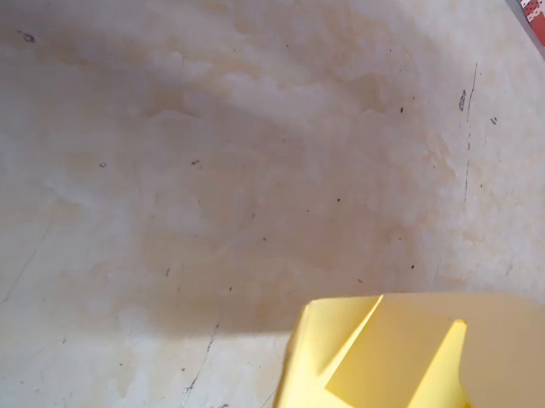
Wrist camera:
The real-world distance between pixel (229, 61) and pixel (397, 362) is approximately 18.2 cm.
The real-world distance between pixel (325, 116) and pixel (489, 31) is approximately 27.5 cm.
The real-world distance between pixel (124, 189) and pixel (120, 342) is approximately 7.0 cm.
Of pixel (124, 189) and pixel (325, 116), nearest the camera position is pixel (124, 189).
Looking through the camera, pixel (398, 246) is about 32.1 cm away.
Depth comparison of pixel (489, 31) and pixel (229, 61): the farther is pixel (489, 31).
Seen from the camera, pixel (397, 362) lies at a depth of 13.3 cm.
